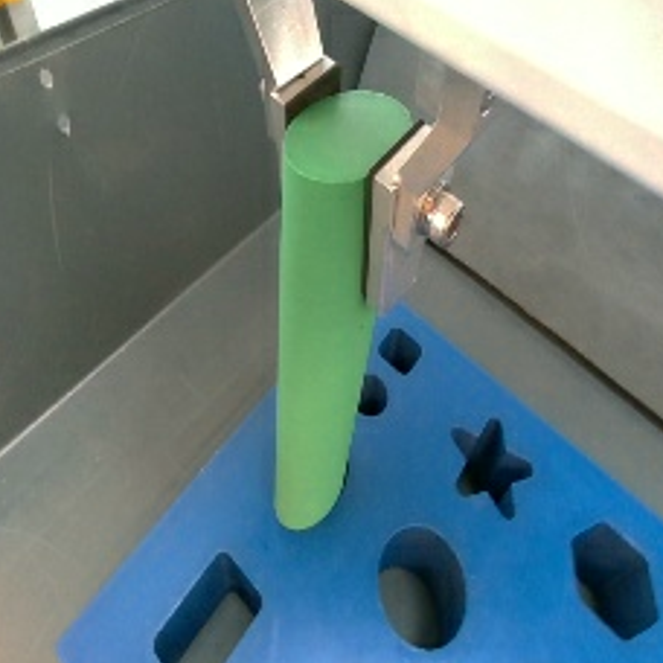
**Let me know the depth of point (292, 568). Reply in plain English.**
The depth of point (292, 568) is 21.6 cm.

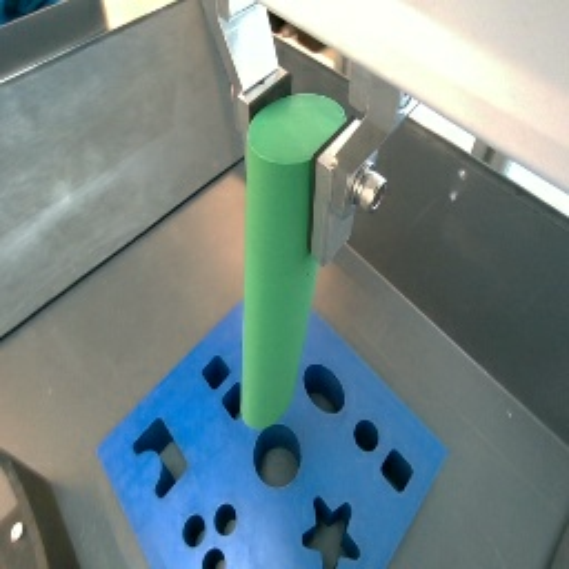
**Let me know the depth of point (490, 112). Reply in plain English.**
The depth of point (490, 112) is 6.6 cm.

